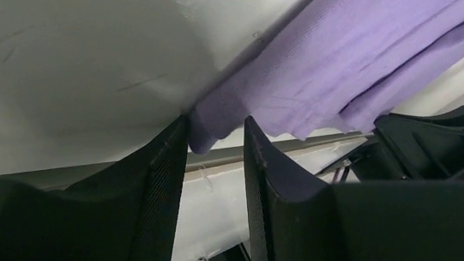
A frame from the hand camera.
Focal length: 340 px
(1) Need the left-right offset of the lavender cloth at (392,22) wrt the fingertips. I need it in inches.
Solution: Around 3.3 inches right.
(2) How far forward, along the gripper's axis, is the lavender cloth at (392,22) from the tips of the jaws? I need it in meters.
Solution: About 0.041 meters, forward only.
